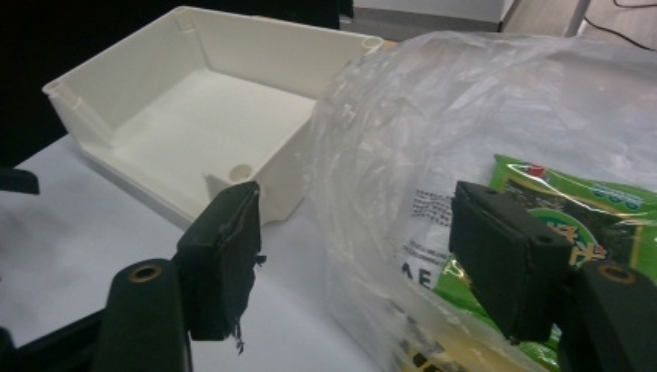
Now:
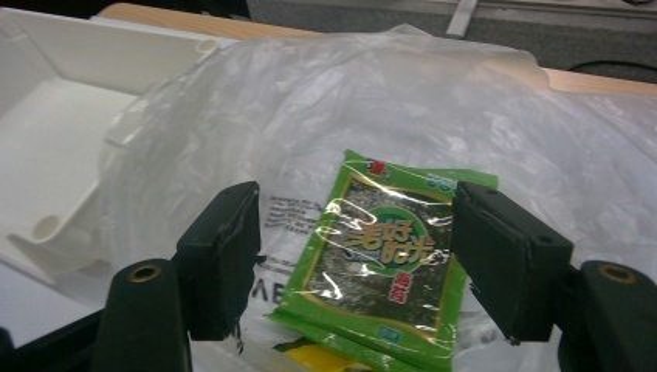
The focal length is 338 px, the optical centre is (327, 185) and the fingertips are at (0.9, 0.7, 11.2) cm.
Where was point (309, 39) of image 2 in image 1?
[496, 36]
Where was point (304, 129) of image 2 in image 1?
[447, 131]
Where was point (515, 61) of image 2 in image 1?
out of view
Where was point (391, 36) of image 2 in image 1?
[578, 41]
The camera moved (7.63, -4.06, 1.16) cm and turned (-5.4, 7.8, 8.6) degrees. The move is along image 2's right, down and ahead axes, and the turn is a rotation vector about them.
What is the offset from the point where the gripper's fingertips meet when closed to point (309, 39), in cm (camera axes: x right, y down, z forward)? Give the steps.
Match in image 1: (496, 36)
Lens distortion: small
With the camera's turn undone = (496, 36) rotated by (5.4, -7.8, -8.6) degrees = (423, -15)
Disparity in x = 423 − 309 = 114 px
Pixels from centre = 423 − 327 = 96 px
Depth = (focal length × move right − pixels from centre × move ahead) / disparity = (338 × 7.63 − 96 × 1.16) / 114 = (2578.94 − 111.36) / 114 = 2467.58 / 114 = 21.6 cm
Right of the camera = (x − centre x) × depth / focal length = (309 − 327) × 21.6 / 338 = -1.2 cm
Down from the camera = (y − centre y) × depth / focal length = (39 − 185) × 21.6 / 338 = -9.3 cm
Offset = (right, down, depth) − fingertips = (-1.2, -9.3, 21.6) − (0.9, 0.7, 11.2) = (-2.1, -10.0, 10.4) cm
Between the fingers? no
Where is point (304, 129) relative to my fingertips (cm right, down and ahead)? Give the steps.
Match in image 1: (447, 131)
Lens distortion: small
With the camera's turn undone = (447, 131) rotated by (5.4, -7.8, -8.6) degrees = (388, 87)
Disparity in x = 388 − 304 = 84 px
Pixels from centre = 388 − 327 = 61 px
Depth = (focal length × move right − pixels from centre × move ahead) / disparity = (338 × 7.63 − 61 × 1.16) / 84 = (2578.94 − 70.76) / 84 = 2508.18 / 84 = 29.9 cm
Right of the camera = (x − centre x) × depth / focal length = (304 − 327) × 29.9 / 338 = -2.0 cm
Down from the camera = (y − centre y) × depth / focal length = (129 − 185) × 29.9 / 338 = -5.0 cm
Offset = (right, down, depth) − fingertips = (-2.0, -5.0, 29.9) − (0.9, 0.7, 11.2) = (-2.9, -5.7, 18.7) cm
Between the fingers? no
